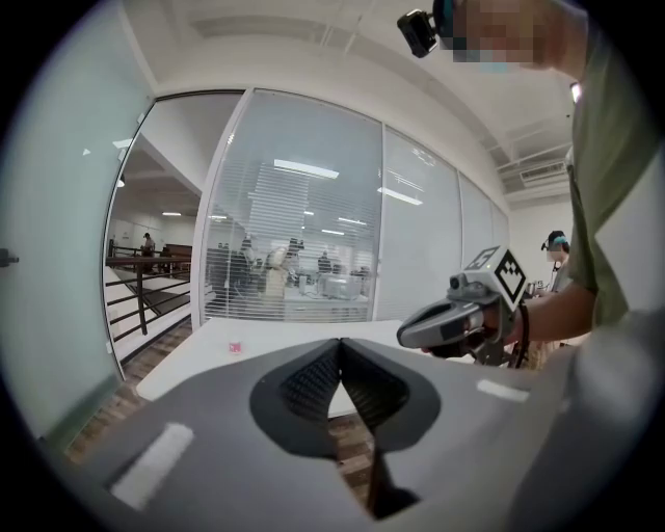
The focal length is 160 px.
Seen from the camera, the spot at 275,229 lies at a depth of 83.9 cm.
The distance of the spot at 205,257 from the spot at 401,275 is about 125.3 cm.
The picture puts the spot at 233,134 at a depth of 71.7 cm.
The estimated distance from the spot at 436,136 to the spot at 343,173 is 131.6 cm.
